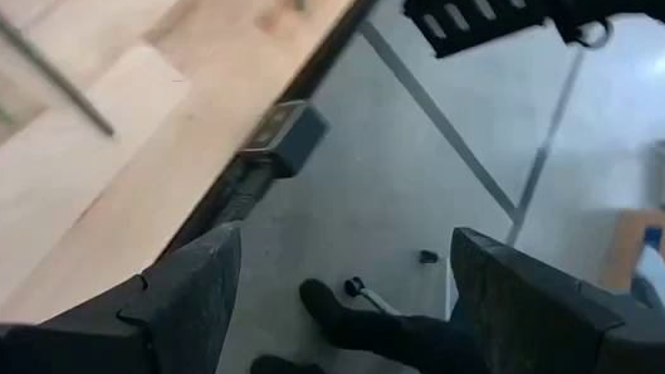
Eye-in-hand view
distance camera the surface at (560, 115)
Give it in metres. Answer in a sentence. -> The surface at (560, 115) is at a depth of 2.37 m.
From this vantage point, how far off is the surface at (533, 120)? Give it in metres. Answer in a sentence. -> As far as I can tell, the surface at (533, 120) is 2.20 m from the camera.
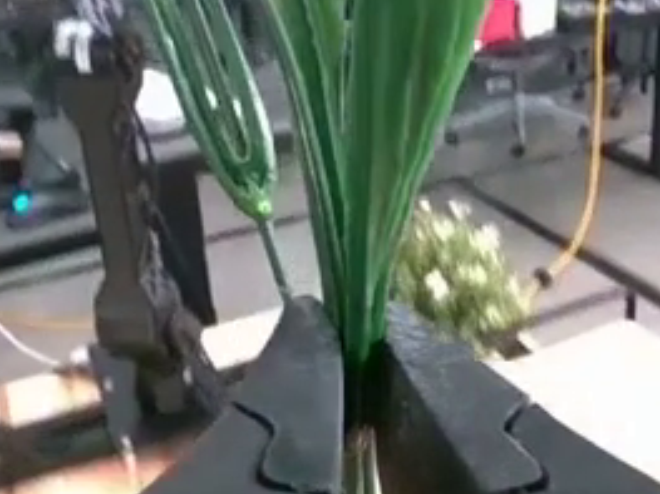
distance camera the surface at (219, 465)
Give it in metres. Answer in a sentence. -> The surface at (219, 465) is at a depth of 0.06 m.
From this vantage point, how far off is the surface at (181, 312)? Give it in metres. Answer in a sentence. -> As far as I can tell, the surface at (181, 312) is 0.80 m from the camera.
